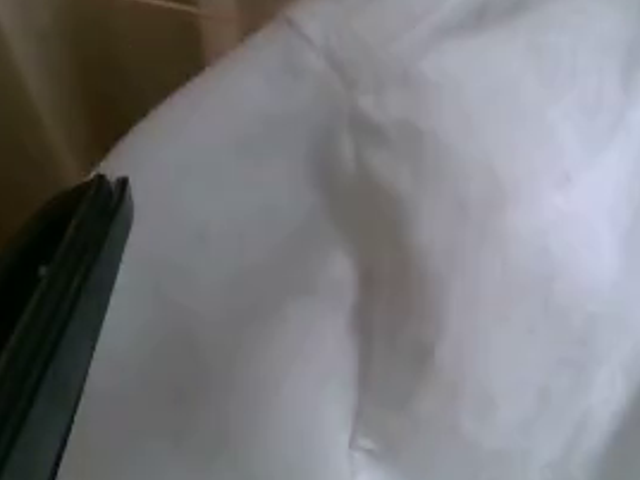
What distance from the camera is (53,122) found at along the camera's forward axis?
70.1cm

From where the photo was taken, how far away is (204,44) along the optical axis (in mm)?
779

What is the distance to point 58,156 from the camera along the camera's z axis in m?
0.733

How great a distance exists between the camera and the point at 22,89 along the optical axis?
0.659 metres
